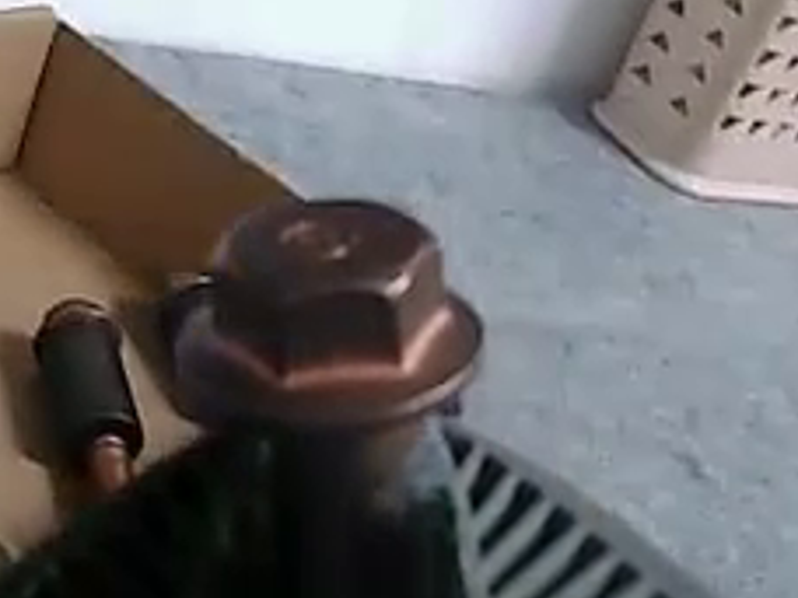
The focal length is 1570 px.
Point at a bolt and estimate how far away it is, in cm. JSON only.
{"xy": [327, 326], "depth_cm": 10.8}
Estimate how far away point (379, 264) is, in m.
0.11
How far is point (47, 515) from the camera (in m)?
0.33
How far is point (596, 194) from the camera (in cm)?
61.0
